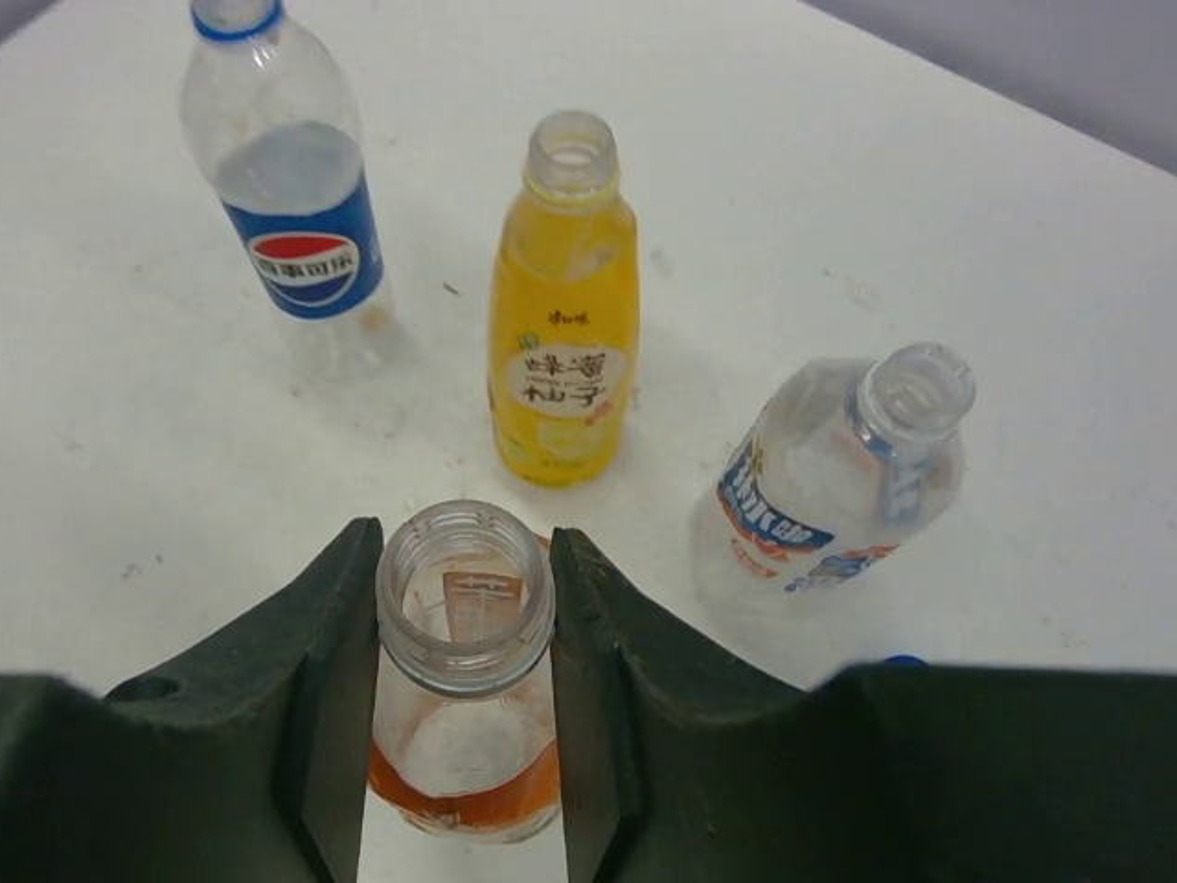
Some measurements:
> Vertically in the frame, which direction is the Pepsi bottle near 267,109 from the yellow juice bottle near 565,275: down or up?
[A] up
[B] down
A
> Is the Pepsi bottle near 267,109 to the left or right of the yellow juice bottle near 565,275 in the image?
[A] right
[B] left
B
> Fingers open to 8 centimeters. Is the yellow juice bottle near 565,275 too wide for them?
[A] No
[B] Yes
A
